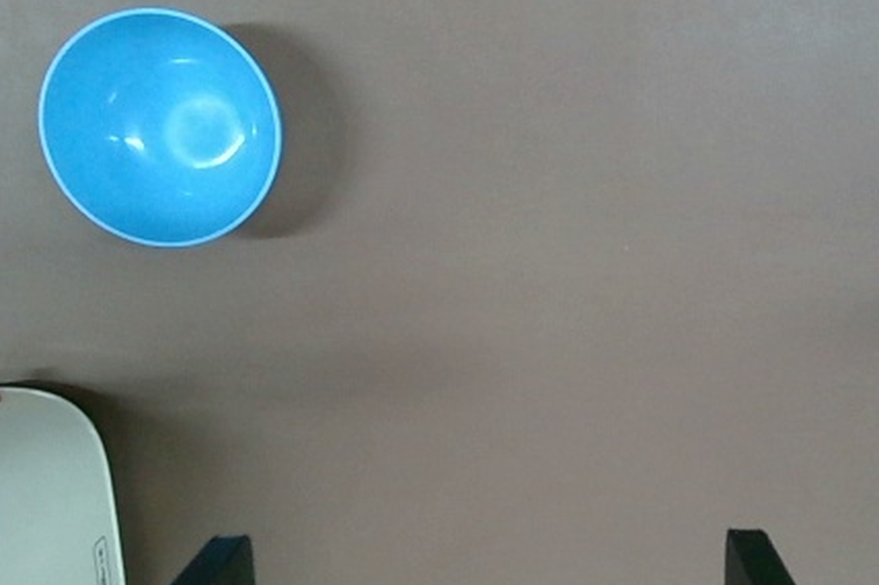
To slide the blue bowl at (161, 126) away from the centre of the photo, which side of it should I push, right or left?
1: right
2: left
1: right
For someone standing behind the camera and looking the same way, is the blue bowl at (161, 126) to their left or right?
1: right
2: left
2: left
